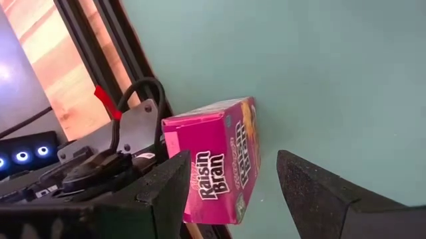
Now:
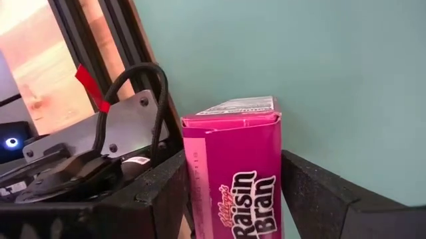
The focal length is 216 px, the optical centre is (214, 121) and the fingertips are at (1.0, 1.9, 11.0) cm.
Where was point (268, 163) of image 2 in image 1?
[219, 146]
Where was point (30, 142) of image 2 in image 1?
[62, 147]
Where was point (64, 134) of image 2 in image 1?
[88, 139]
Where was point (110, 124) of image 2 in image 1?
[123, 128]
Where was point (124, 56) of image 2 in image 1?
[130, 72]
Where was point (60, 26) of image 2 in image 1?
[79, 52]
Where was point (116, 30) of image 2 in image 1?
[122, 52]
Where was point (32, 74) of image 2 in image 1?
[60, 92]
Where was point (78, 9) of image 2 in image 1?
[93, 37]
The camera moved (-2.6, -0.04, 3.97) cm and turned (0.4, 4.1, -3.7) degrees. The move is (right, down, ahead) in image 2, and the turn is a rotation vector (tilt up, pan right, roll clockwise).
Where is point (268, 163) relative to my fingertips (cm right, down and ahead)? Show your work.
Same point in image 1: (219, 146)
Lens distortion: small
Without the rotation = (219, 146) rotated by (-0.4, -4.1, 3.7) degrees = (202, 147)
Shift in x = 202 − 268 = -66 px
Pixels from centre = 202 − 214 = -12 px
Depth = (focal length × move right − pixels from centre × move ahead) / shift = (216 × (-2.6) − (-12) × 3.97) / (-66) = (-561.6 − (-47.64)) / (-66) = -513.96 / (-66) = 7.8 cm
Right of the camera = (x − centre x) × depth / focal length = (268 − 214) × 7.8 / 216 = 1.9 cm
Down from the camera = (y − centre y) × depth / focal length = (163 − 121) × 7.8 / 216 = 1.5 cm
From the fingertips = (right, down, depth) − fingertips = (1.9, 1.5, 7.8) − (1.0, 1.9, 11.0) = (0.9, -0.4, -3.2) cm
Is that point where the fingertips would close? maybe
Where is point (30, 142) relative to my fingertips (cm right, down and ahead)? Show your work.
Same point in image 1: (62, 147)
Lens distortion: small
Without the rotation = (62, 147) rotated by (-0.4, -4.1, 3.7) degrees = (36, 139)
Shift in x = 36 − 30 = 6 px, too small to triangulate
Depth by eye ≈ 22.6 cm
Right of the camera ≈ -19.6 cm
Down from the camera ≈ 2.2 cm
From the fingertips = (right, down, depth) − fingertips = (-19.6, 2.2, 22.6) − (1.0, 1.9, 11.0) = (-20.6, 0.3, 11.6) cm
Is that point where the fingertips would close? no
